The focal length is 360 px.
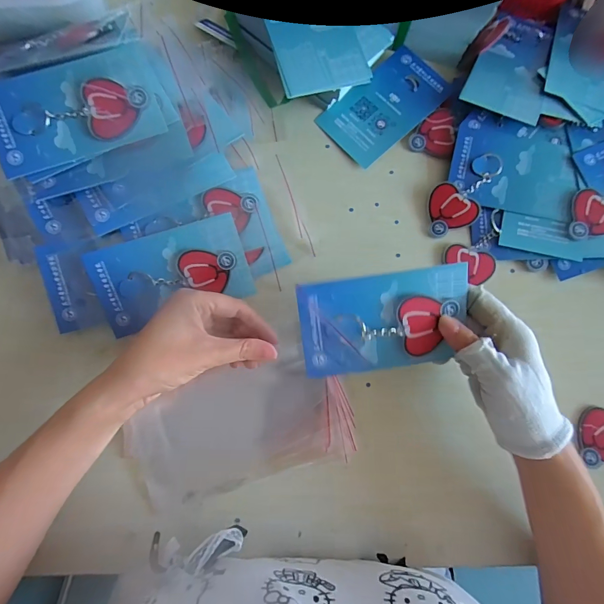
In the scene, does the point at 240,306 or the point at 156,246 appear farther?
the point at 156,246

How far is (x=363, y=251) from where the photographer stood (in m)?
0.370

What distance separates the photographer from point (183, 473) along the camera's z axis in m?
0.327

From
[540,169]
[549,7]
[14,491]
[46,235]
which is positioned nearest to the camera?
[14,491]

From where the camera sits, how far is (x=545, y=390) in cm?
25.5

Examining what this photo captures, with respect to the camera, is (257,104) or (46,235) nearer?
(46,235)

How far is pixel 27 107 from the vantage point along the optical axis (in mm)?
297

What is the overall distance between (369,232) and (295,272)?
0.088 m

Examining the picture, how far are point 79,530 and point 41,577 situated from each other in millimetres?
36

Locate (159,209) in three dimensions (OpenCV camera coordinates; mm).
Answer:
(-131, -85, 331)

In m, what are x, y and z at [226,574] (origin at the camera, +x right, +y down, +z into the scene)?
(-0.050, 0.178, 0.236)

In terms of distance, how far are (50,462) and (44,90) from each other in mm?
294

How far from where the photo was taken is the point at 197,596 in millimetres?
216

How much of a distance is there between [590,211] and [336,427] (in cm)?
32.9

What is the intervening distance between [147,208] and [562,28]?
48.8 cm

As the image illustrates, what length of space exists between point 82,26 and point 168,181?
0.170m

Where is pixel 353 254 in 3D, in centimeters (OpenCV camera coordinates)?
(5.2, -4.8, 36.8)

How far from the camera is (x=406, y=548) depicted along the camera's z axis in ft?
1.071

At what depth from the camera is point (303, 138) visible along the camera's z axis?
389mm

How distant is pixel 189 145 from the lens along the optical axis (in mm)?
325

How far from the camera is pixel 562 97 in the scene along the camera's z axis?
371 mm

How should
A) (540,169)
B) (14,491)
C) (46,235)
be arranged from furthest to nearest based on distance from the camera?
(540,169) → (46,235) → (14,491)
